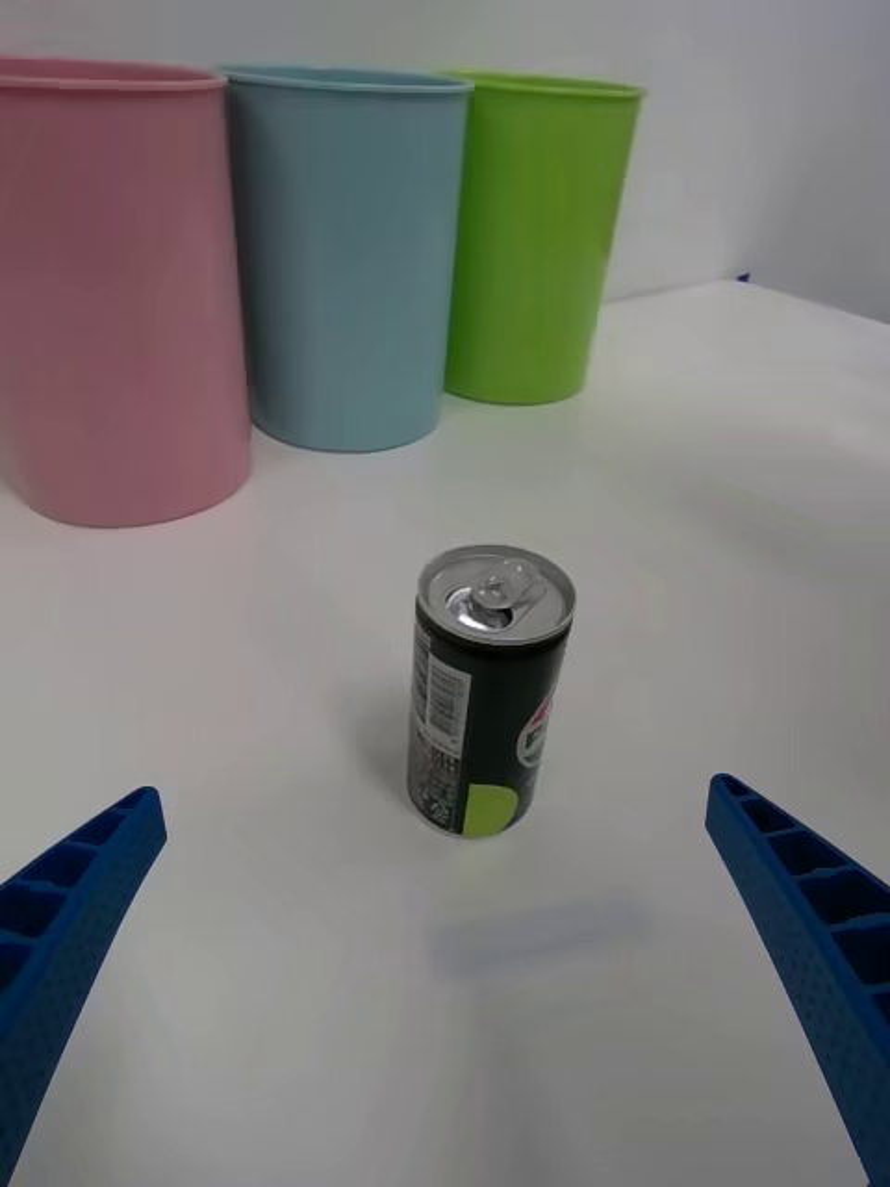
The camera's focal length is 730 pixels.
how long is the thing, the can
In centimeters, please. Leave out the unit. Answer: 11.5
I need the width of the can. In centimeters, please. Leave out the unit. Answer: 4.8
